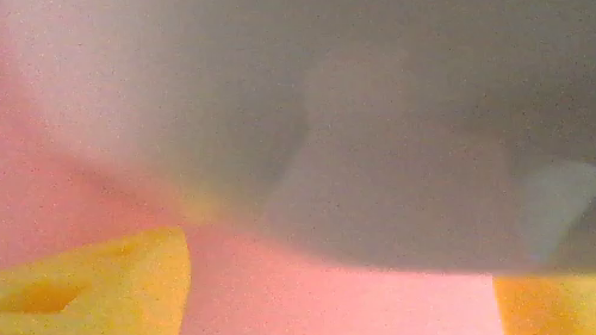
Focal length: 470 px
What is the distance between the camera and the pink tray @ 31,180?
Approximately 90 mm

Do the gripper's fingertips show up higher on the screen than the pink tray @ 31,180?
No

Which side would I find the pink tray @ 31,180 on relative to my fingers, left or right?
Left

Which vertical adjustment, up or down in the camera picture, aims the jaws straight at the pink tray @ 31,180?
Up

